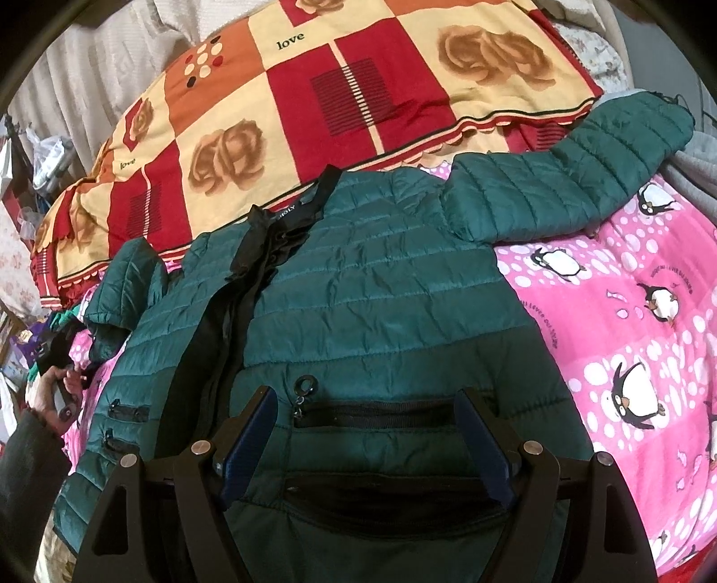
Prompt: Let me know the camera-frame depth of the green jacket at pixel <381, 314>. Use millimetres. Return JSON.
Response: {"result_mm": 180}

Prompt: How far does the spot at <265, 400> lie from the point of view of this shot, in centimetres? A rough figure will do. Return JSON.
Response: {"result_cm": 10}

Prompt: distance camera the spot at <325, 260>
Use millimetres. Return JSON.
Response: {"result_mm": 253}

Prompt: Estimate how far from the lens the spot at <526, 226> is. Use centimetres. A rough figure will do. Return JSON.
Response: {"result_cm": 21}

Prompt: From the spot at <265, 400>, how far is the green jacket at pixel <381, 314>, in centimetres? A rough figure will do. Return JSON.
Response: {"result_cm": 10}

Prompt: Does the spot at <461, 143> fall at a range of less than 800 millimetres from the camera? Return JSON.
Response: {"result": true}

